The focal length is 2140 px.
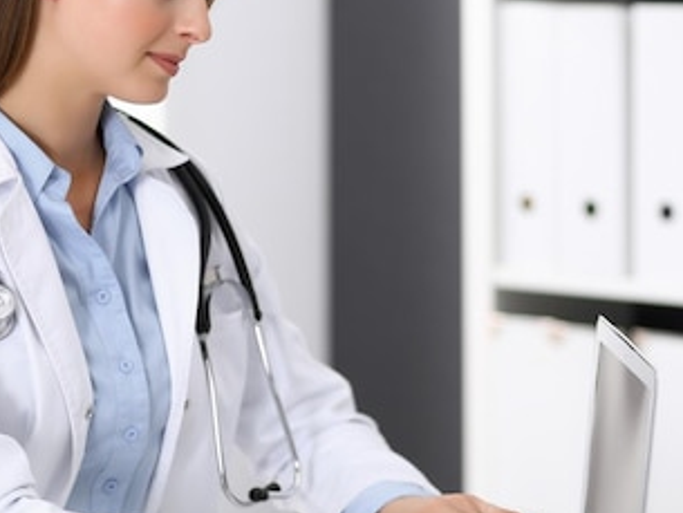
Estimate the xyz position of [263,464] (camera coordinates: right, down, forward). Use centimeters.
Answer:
(-8, 20, 208)

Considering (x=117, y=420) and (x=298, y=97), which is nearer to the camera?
(x=117, y=420)

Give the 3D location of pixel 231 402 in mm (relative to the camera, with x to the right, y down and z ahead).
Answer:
(-105, 140, 2050)

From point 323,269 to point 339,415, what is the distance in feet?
4.46

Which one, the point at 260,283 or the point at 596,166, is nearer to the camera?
the point at 260,283

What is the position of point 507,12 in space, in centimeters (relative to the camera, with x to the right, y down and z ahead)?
(23, -34, 302)

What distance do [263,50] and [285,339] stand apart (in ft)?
4.06

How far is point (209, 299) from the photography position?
2.00 m

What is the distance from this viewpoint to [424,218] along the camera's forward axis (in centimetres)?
337

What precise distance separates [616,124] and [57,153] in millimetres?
1151

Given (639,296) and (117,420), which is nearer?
(117,420)

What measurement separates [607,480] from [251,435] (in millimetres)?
493

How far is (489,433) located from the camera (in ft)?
10.1

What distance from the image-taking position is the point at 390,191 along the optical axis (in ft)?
11.1

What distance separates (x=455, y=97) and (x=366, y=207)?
0.23 meters

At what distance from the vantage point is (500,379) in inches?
121

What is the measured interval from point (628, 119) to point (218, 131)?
63cm

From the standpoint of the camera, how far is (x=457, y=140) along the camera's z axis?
131 inches

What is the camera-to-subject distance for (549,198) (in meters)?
3.01

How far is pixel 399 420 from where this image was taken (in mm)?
3438

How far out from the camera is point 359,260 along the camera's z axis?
11.2 ft
